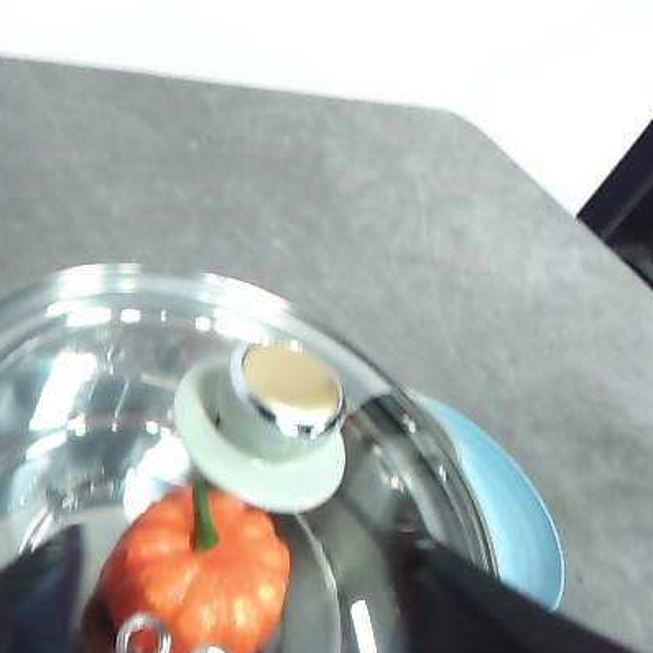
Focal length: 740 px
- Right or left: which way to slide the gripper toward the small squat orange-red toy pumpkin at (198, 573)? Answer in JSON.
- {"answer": "left"}
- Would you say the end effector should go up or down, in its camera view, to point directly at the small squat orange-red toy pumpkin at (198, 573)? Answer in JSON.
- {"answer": "down"}
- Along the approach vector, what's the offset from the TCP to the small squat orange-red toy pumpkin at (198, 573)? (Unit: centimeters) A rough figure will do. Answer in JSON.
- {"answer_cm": 15}
